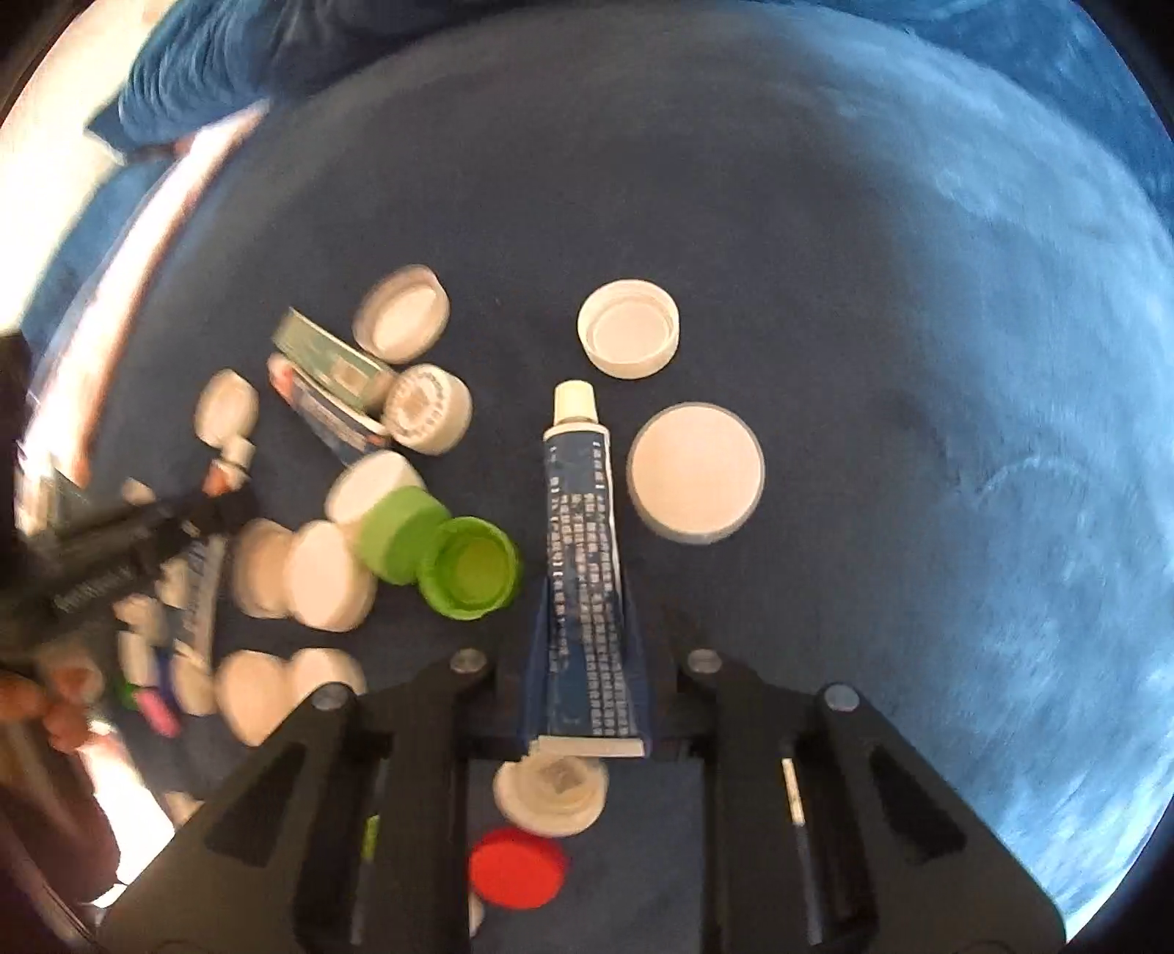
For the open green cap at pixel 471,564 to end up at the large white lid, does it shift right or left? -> right
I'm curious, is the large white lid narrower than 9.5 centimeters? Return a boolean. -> true
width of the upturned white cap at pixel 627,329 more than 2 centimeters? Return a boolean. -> true
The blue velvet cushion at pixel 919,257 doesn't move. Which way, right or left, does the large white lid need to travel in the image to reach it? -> right
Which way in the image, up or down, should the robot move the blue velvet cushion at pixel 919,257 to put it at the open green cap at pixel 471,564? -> down
